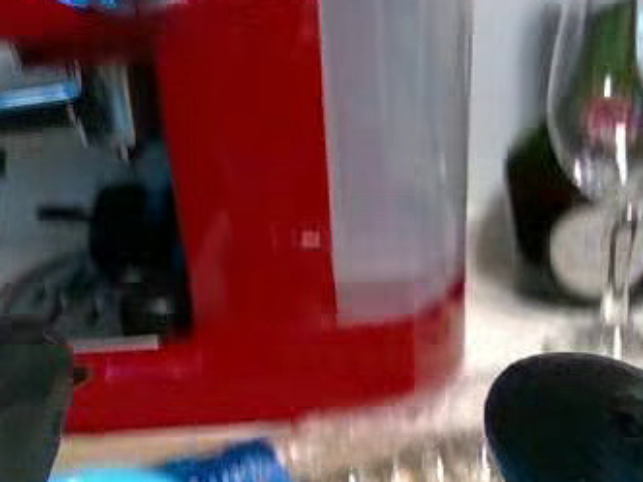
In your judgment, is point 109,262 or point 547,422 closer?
point 547,422

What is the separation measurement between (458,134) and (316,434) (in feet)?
0.54

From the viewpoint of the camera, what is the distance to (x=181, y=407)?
1.145ft

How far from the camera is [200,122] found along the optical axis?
1.068ft

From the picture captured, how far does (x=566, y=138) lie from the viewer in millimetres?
405

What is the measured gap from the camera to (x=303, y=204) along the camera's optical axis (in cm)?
33.5

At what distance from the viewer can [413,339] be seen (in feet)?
1.18

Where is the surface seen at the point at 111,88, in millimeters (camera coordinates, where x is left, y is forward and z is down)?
(105, 390, -77)

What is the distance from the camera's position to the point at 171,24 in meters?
0.31

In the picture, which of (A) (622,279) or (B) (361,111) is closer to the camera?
(B) (361,111)

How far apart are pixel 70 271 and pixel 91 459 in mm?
166

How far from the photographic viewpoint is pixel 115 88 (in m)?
0.39

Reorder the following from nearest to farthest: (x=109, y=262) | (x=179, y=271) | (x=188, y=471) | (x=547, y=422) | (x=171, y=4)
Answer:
(x=547, y=422)
(x=188, y=471)
(x=171, y=4)
(x=179, y=271)
(x=109, y=262)

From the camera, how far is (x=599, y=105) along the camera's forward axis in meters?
0.41

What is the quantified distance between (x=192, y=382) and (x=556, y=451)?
0.27 m

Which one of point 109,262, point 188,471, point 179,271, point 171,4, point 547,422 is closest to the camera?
point 547,422

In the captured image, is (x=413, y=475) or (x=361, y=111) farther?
(x=361, y=111)

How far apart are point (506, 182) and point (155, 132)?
0.688ft

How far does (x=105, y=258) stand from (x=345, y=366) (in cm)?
20.3

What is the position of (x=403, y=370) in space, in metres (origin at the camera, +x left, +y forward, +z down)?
(-0.037, 0.359, 0.059)

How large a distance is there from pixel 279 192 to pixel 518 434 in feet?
0.79

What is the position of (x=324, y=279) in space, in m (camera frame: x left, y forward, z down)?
(-0.001, 0.345, 0.017)

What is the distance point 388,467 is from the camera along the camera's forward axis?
9.96 inches
